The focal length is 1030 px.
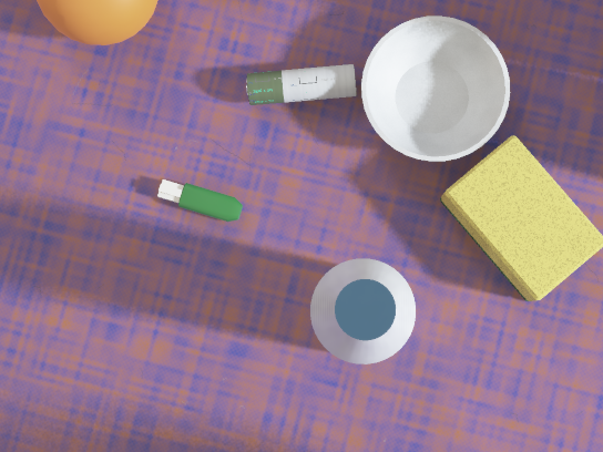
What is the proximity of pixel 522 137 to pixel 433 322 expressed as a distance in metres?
0.135

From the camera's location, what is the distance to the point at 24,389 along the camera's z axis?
0.673 m

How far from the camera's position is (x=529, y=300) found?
655 mm

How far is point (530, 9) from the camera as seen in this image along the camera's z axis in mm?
685

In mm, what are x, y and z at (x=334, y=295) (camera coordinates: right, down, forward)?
(17, 36, 532)

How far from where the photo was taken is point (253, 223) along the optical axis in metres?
0.678

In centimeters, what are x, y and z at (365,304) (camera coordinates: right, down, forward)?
(3.1, 3.8, 50.5)

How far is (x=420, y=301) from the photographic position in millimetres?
669

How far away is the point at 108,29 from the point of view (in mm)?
641

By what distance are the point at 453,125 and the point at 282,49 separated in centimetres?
12.5

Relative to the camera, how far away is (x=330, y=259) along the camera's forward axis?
0.674 m

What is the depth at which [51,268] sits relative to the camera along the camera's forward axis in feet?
2.231

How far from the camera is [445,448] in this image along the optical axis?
2.164 feet

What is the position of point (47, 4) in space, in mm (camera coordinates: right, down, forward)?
(-157, -136, 638)
